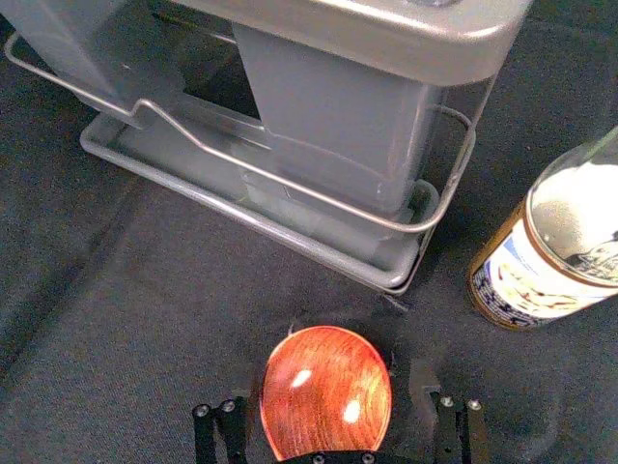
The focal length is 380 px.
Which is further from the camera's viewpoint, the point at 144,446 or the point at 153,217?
the point at 153,217

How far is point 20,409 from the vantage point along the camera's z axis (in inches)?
8.05

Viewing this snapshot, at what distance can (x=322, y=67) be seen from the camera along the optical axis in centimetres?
10.3

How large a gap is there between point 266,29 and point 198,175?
0.528ft

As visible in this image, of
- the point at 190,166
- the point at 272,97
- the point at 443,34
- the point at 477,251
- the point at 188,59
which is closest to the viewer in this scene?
the point at 443,34

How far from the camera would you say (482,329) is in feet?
0.648

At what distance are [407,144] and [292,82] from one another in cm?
4.0

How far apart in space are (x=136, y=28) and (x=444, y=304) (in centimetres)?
21.0

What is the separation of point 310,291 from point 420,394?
88mm

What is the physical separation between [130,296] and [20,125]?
184mm

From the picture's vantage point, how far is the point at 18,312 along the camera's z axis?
227 mm

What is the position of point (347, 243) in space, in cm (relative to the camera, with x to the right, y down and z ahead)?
(2.1, 0.6, 20.7)

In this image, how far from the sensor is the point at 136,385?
0.668 feet

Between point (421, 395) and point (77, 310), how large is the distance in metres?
0.198

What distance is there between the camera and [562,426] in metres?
0.176

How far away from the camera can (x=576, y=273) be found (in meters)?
0.122

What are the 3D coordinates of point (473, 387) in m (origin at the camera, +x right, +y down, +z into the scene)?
(0.082, 0.076, 0.187)

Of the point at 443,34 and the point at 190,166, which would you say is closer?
the point at 443,34

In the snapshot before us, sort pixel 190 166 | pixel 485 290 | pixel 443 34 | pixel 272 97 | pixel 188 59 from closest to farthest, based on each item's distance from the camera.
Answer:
pixel 443 34
pixel 272 97
pixel 485 290
pixel 190 166
pixel 188 59

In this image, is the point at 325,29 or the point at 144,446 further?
the point at 144,446

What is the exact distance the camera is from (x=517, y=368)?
188 mm

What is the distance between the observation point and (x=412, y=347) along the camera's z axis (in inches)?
7.77

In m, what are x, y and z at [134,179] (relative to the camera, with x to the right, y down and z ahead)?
(-0.119, -0.037, 0.260)
